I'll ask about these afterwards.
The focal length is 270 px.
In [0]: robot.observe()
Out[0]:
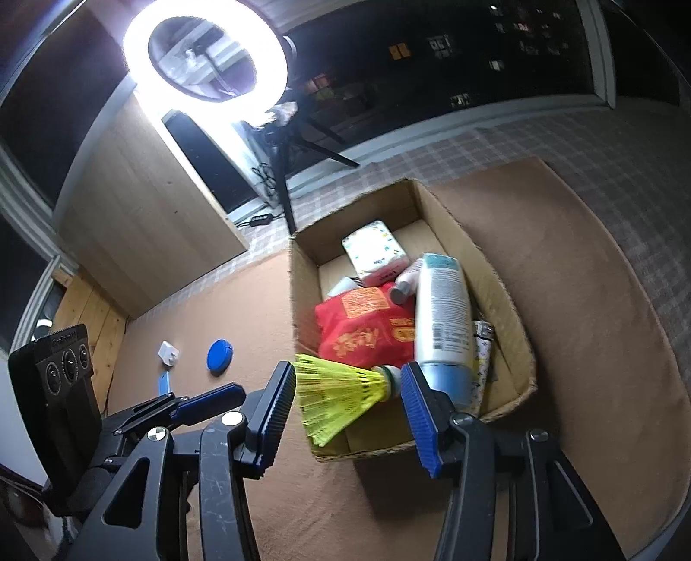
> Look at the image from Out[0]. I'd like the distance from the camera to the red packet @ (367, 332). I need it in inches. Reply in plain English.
The depth of the red packet @ (367, 332) is 8.3 inches.
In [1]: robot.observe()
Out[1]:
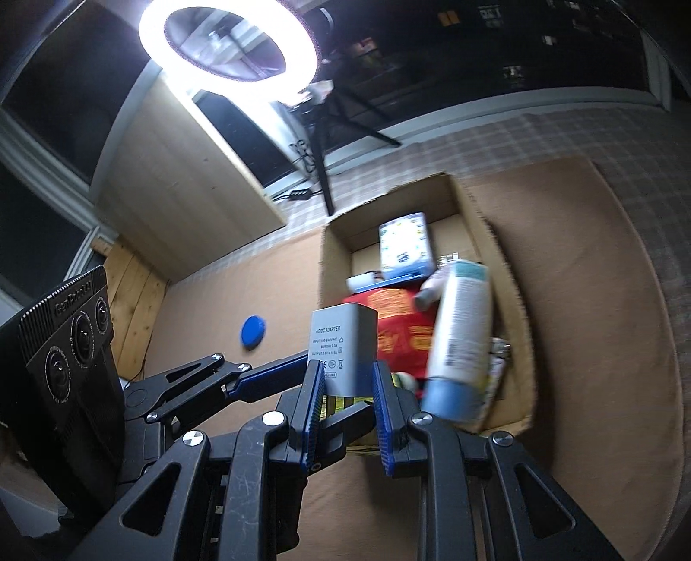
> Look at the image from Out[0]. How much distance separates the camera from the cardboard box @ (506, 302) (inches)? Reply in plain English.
Measured from the camera, the cardboard box @ (506, 302) is 6.5 inches away.
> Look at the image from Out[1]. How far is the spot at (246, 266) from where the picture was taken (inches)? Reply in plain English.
Along the camera's viewing axis, the spot at (246, 266) is 20.1 inches out.
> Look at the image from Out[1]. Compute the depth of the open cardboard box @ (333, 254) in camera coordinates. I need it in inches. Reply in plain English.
Along the camera's viewing axis, the open cardboard box @ (333, 254) is 12.2 inches out.
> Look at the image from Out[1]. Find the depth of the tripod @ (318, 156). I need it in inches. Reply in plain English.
The camera's distance to the tripod @ (318, 156) comes out to 14.8 inches.
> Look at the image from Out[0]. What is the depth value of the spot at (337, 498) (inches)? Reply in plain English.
Measured from the camera, the spot at (337, 498) is 7.6 inches away.
